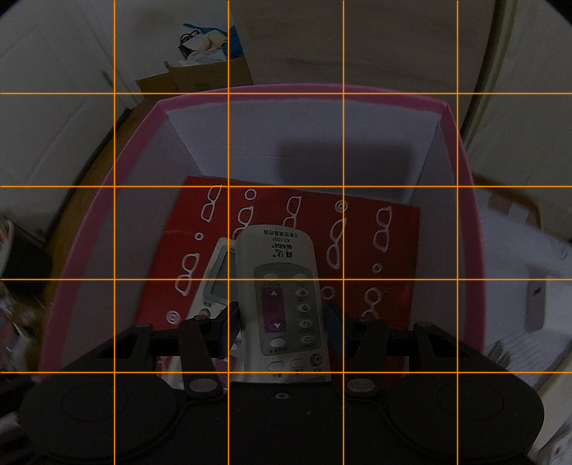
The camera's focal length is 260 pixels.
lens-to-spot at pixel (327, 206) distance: 20.0 centimeters
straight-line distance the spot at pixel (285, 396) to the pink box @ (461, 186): 11.9 centimeters
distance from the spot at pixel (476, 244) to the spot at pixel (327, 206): 12.5 centimeters
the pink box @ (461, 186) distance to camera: 10.4 centimeters
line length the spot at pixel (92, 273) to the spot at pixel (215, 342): 11.7 centimeters
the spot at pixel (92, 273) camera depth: 14.5 centimeters
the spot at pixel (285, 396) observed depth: 5.5 centimeters
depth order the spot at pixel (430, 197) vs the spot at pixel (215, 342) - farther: the spot at pixel (430, 197)
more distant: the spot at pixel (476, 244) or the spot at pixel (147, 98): the spot at pixel (147, 98)
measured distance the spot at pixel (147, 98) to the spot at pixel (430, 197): 143.6 centimeters
